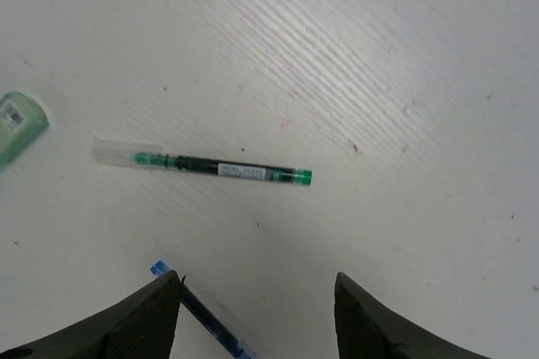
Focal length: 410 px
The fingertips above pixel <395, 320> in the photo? Yes.
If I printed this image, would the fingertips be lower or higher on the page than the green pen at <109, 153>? In the image, the fingertips appear lower than the green pen at <109, 153>.
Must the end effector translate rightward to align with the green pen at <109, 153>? no
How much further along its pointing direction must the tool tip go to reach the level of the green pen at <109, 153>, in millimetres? 126 millimeters ahead.
